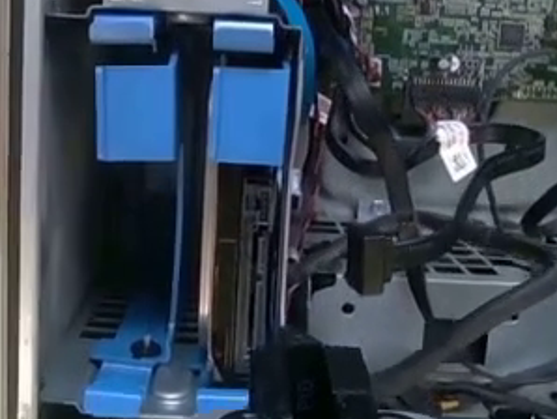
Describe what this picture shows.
The inside of a computer-like metal case, with a bay holding blue plastic brackets on the left, and black cables and a green circuit board on the right.

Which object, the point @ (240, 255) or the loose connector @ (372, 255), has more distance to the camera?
The point @ (240, 255).

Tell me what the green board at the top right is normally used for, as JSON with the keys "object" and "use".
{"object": "green circuit board", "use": "holding and electrically connecting electronic components"}

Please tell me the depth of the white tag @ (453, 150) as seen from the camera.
256 millimetres.

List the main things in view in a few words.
Blue plastic brackets, black cables, connectors, white tag, green circuit board, metal case

